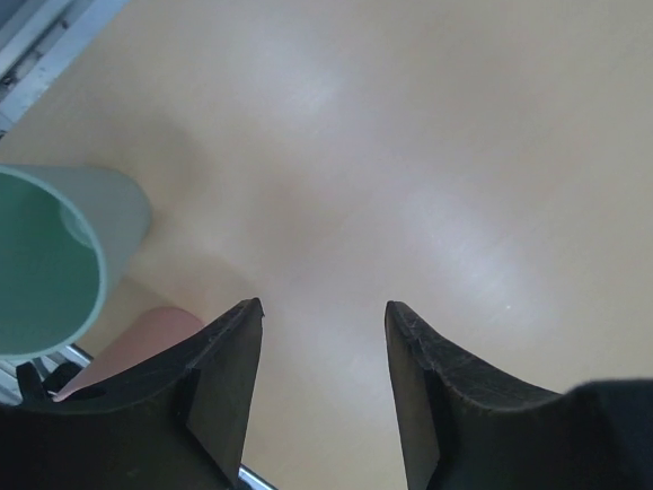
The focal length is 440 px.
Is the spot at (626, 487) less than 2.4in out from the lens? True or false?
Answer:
True.
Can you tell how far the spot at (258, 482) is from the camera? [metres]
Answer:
0.385m.
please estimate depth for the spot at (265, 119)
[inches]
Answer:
12.1in.
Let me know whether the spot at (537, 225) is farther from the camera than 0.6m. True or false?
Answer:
False.
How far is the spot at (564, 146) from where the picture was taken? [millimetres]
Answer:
335mm.
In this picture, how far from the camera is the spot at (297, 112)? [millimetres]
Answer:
308mm.
